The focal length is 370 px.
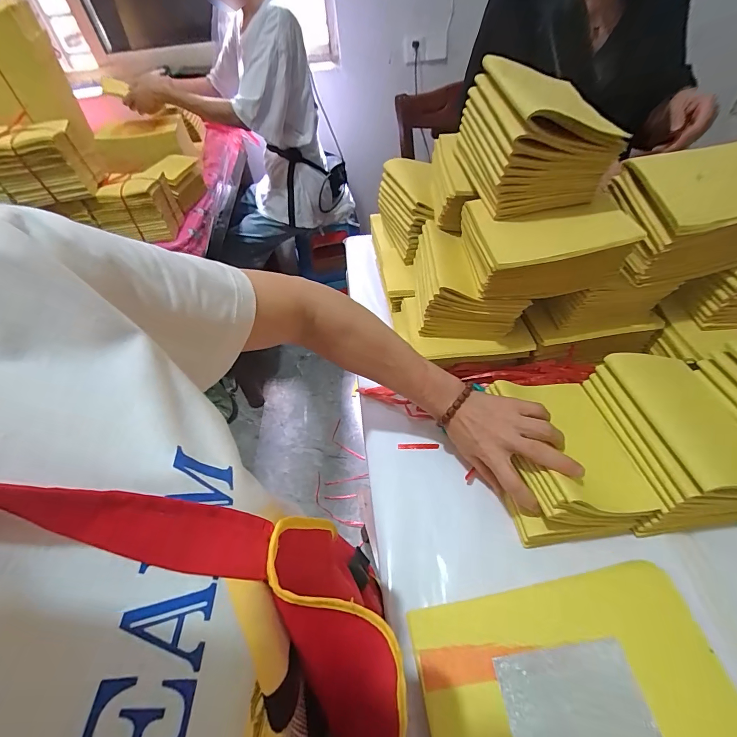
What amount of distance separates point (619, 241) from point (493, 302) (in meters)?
0.137

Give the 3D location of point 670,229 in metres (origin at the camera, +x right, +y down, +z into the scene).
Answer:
(0.317, -0.146, 0.384)

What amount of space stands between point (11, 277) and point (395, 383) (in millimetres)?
306

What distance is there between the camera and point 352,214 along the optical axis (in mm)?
1636

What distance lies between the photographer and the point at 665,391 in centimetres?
39.8

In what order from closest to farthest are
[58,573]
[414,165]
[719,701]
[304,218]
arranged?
[58,573], [719,701], [414,165], [304,218]

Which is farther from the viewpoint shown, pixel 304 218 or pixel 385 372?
pixel 304 218

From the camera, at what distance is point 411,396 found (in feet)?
1.328

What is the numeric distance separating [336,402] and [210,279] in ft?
4.604

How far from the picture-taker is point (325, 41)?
5.257 ft

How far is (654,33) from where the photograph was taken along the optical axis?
80.1 centimetres

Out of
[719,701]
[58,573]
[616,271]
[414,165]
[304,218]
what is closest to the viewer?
[58,573]

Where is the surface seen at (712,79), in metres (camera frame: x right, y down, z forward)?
(0.918, -0.770, 0.974)

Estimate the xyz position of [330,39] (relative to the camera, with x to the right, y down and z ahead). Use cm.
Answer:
(-16.3, -141.5, 157.2)

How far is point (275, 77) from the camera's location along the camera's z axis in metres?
1.108

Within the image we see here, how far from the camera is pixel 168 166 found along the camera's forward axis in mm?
1107

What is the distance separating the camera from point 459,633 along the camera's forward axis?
314 mm

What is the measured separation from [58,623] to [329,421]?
149.5 centimetres

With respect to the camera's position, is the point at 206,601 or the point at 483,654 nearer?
the point at 206,601

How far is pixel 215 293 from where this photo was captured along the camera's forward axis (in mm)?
258

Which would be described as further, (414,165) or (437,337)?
(414,165)

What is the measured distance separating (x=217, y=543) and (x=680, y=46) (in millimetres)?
1307

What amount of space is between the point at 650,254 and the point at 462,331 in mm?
218
